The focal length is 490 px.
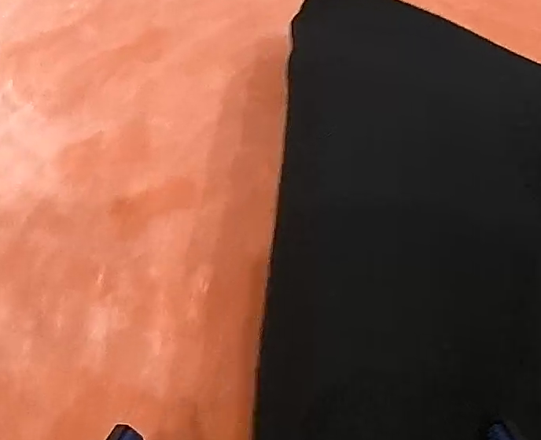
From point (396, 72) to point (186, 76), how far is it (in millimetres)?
95

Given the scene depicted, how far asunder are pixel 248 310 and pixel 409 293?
0.056m

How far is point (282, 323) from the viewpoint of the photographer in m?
0.141

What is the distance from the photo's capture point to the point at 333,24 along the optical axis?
20.2 cm

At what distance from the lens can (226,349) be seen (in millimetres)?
156

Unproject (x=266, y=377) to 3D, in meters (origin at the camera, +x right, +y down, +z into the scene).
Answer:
(-0.001, 0.046, 0.136)

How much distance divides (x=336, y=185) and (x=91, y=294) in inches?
3.67

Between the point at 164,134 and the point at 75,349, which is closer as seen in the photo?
the point at 75,349

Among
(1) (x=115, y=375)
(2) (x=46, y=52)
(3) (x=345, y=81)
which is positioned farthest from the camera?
(2) (x=46, y=52)

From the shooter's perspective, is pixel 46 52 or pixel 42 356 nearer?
pixel 42 356

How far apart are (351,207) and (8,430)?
0.139 m

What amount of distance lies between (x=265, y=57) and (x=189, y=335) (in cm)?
13.8

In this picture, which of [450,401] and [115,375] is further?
[115,375]

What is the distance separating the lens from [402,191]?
0.154 meters

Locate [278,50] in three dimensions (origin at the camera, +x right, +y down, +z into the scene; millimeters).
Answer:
(3, -84, 229)

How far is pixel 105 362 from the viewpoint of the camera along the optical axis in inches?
5.97

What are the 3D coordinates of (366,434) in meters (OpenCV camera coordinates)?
(0.026, 0.057, 0.118)

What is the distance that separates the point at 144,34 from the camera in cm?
23.3

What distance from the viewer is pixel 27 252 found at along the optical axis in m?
0.171

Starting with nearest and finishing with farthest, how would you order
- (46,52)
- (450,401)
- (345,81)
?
(450,401) < (345,81) < (46,52)

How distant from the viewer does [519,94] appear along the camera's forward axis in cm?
18.3

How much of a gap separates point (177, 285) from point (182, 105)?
0.085 meters

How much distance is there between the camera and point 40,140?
198 millimetres
